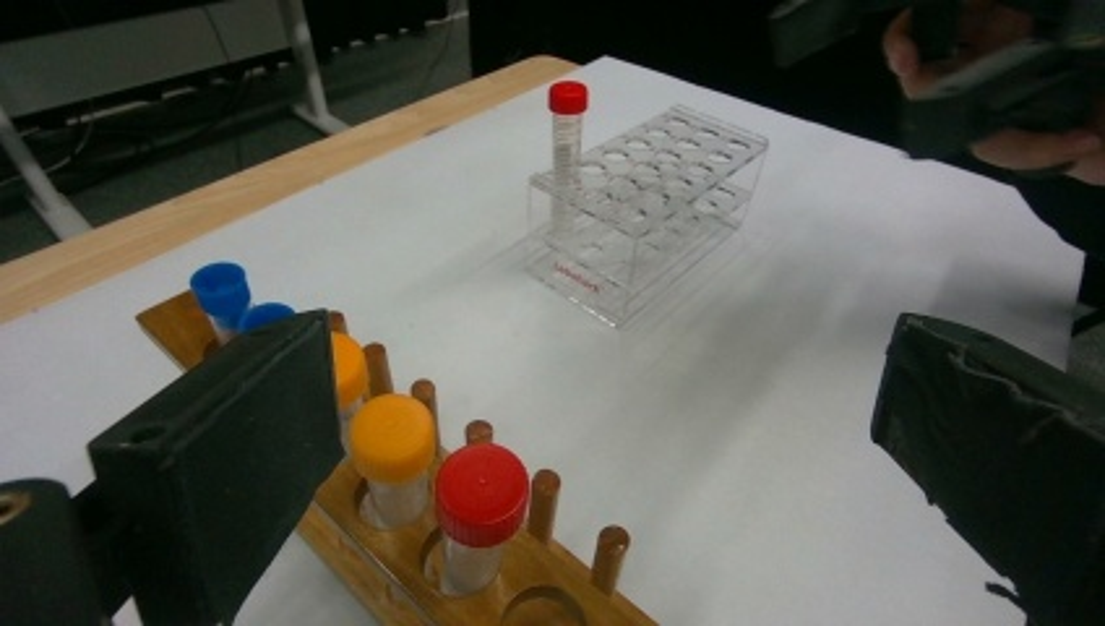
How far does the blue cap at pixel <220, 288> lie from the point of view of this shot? I'd estimate 18.6 centimetres.
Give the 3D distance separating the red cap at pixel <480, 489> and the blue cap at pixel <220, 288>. About 12.2 centimetres.
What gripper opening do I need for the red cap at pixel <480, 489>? roughly 2.0 centimetres
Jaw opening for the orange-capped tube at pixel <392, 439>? Best guess: 1.9 centimetres.
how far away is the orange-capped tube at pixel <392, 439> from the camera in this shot The depth is 13.9 centimetres.
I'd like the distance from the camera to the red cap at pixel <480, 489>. I'd estimate 12.3 centimetres.
